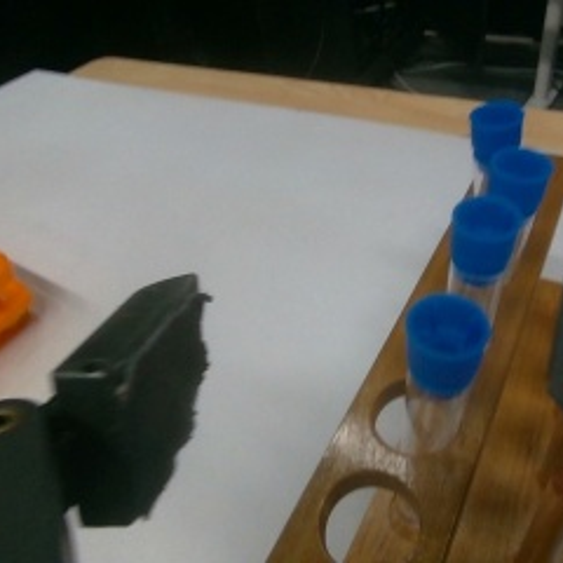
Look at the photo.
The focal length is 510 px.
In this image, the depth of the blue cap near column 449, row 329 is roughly 10.3 cm.
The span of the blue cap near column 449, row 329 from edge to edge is 1.5 cm.
